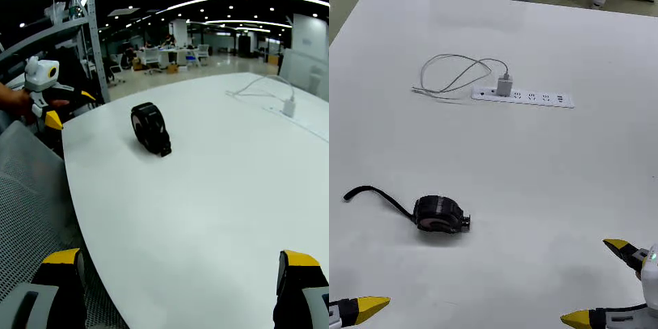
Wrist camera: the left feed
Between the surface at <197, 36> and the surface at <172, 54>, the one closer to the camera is the surface at <172, 54>.
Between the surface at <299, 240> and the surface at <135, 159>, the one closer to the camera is the surface at <299, 240>.
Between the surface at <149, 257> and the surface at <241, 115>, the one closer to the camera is the surface at <149, 257>.
